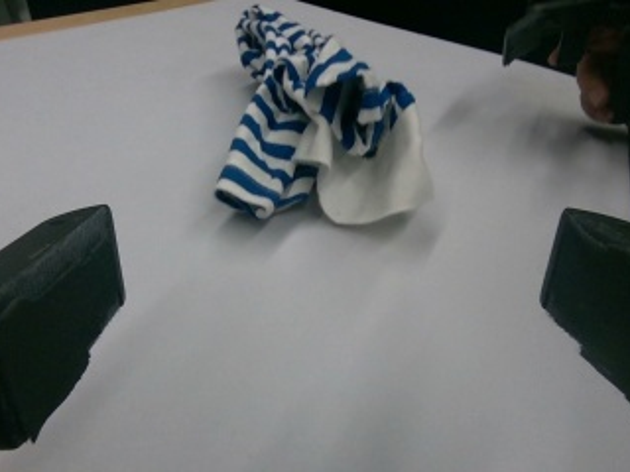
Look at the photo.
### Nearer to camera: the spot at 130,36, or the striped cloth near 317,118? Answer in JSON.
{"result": "striped cloth near 317,118"}

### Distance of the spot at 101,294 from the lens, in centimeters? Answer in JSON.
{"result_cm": 8.1}

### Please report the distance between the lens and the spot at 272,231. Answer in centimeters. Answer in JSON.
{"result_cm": 21.7}

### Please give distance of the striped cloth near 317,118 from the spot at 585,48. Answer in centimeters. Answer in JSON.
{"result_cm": 27.4}

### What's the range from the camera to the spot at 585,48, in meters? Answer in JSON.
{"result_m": 0.346}

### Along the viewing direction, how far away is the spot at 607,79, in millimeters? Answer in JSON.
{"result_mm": 349}

